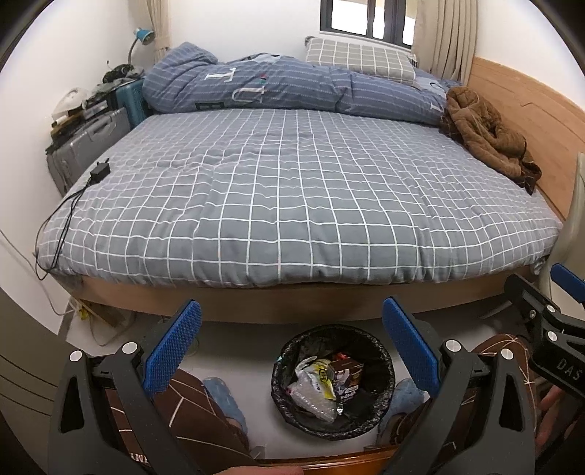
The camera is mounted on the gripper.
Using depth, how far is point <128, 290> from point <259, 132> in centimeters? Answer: Approx. 60.8 centimetres
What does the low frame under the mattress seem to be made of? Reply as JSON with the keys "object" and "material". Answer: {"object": "bed frame", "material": "wood"}
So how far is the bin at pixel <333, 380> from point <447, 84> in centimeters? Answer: Approx. 173.8 centimetres
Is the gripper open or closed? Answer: The gripper is open.
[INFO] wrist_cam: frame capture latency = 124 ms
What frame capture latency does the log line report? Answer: The log line reports a latency of 124 ms.
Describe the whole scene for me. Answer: This is a bedroom with a large bed covered in a grey grid-patterned sheet, with a folded blanket and a checked pillow at the far end and a fuzzy brown item on the right side. A black round container with rubbish in it sits on the floor in front of the bed. Black gripper arms with blue pads reach in from both sides, and someone's striped brown clothing shows along the bottom.
